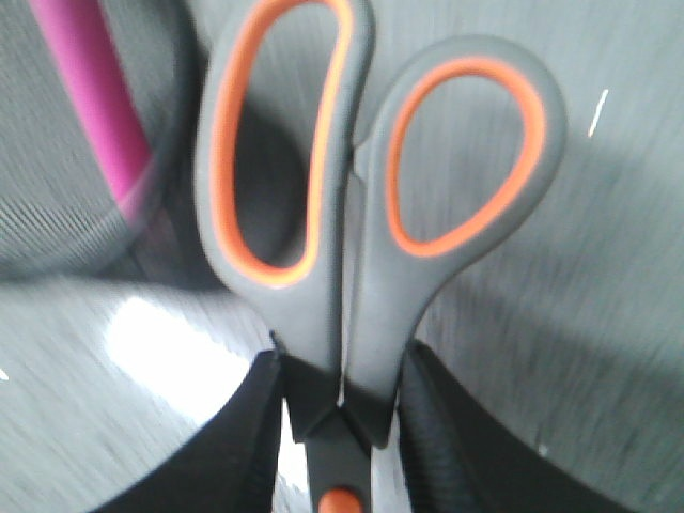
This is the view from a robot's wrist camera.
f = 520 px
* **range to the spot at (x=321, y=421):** 109 mm
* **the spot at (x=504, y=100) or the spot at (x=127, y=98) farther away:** the spot at (x=504, y=100)
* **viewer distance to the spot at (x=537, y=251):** 206 mm
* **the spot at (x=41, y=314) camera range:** 227 mm
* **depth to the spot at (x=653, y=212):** 204 mm
